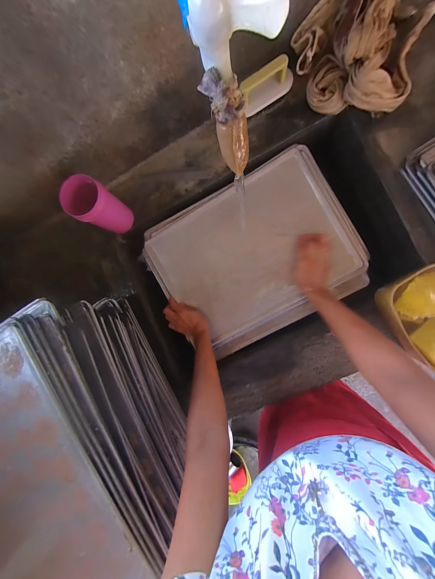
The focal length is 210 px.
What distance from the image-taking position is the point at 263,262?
0.52m

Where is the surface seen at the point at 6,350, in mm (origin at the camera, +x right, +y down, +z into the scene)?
(-300, 87, 292)

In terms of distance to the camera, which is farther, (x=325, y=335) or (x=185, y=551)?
(x=325, y=335)

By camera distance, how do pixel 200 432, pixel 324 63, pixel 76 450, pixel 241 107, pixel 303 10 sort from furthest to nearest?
pixel 324 63
pixel 303 10
pixel 200 432
pixel 76 450
pixel 241 107

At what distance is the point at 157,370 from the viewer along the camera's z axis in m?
0.51

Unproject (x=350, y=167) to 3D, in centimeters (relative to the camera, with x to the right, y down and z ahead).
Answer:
(34.2, -31.3, 52.8)

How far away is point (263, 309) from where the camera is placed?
20.61 inches

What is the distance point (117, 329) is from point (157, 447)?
0.802ft

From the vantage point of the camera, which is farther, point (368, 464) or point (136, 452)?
point (136, 452)

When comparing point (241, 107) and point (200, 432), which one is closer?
point (241, 107)

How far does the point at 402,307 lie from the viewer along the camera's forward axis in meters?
0.40

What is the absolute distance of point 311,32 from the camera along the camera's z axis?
390mm

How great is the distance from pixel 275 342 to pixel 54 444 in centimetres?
44.4

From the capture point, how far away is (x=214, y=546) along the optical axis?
0.22 meters

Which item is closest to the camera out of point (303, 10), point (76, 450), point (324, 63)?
point (76, 450)

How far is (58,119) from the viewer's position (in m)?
0.36

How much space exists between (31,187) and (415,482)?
2.521ft

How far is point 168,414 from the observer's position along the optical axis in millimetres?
483

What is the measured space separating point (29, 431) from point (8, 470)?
0.259ft

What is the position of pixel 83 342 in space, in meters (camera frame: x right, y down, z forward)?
(-0.214, 0.085, 0.328)

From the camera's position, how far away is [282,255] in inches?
20.09

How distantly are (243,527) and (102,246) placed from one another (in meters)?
0.60

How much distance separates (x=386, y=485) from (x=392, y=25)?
0.80 metres
